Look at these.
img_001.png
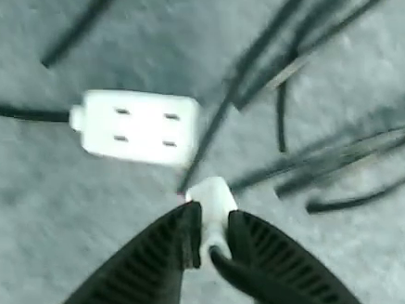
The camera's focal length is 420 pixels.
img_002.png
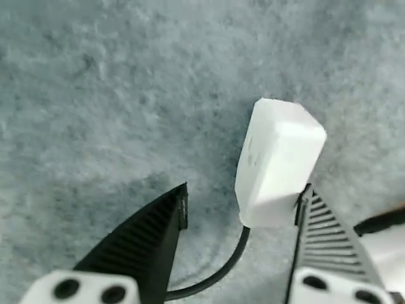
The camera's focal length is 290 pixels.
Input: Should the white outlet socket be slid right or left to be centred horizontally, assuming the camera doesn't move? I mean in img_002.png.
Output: Left.
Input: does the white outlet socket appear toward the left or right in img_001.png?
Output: Left.
